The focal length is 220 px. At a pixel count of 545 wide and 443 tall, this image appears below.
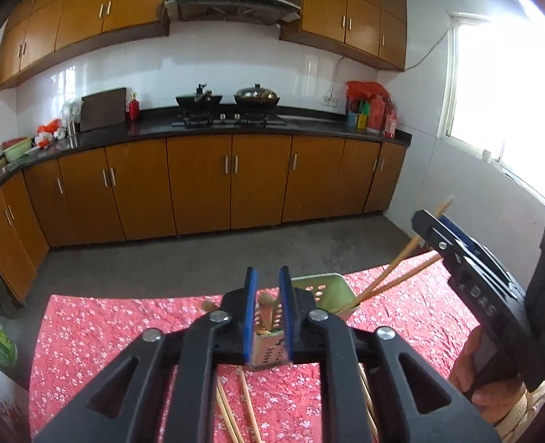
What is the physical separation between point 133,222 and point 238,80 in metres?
1.31

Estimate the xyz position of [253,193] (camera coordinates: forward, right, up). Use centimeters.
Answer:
(143.9, -12.3, 18.7)

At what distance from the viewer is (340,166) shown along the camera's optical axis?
154.4 cm

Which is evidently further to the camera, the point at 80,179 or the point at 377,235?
the point at 377,235

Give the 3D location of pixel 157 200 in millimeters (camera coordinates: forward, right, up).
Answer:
(1228, -711, 129)

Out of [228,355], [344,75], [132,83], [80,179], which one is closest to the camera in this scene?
[228,355]

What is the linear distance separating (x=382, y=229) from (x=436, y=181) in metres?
0.69

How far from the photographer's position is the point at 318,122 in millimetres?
1660

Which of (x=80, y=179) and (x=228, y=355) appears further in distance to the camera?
(x=80, y=179)

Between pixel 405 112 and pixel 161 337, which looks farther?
pixel 405 112

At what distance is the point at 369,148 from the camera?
60.14 inches

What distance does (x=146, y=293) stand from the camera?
1.04m

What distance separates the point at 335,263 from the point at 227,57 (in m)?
1.74

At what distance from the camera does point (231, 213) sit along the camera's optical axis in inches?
58.02

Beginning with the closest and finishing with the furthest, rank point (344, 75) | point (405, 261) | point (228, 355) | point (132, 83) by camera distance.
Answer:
1. point (228, 355)
2. point (405, 261)
3. point (132, 83)
4. point (344, 75)

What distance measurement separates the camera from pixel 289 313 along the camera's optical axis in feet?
0.27

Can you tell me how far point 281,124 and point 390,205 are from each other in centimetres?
137.8

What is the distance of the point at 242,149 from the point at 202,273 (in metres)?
0.77

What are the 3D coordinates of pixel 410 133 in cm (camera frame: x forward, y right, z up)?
(159.7, 126.2, 79.7)

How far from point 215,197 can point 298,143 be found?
629mm

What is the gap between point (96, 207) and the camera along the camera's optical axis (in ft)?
3.54

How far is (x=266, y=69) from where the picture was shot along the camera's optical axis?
1481 millimetres

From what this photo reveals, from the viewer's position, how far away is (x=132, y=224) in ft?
4.09
